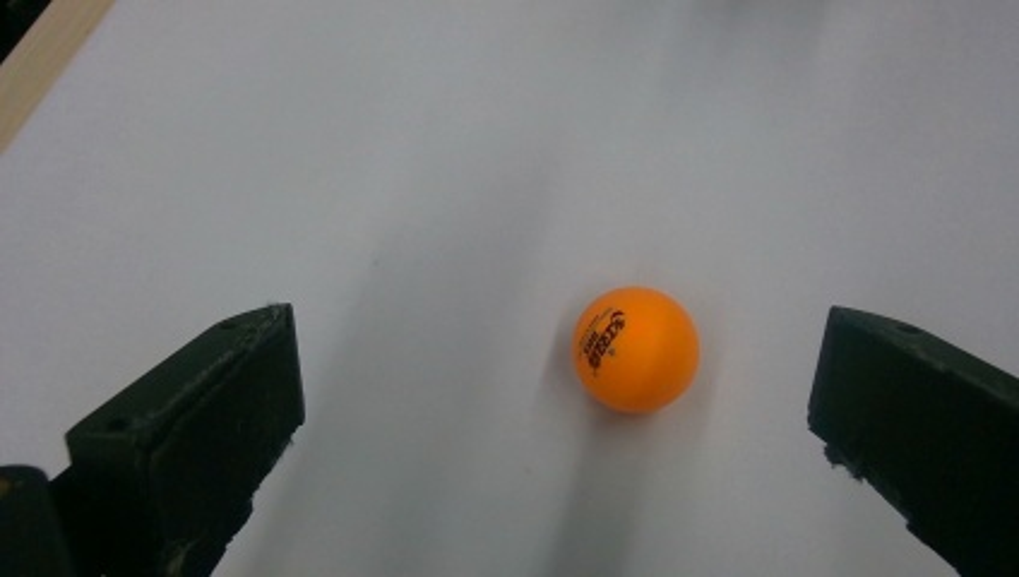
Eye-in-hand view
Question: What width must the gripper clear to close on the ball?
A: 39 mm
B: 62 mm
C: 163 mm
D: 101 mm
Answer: A: 39 mm

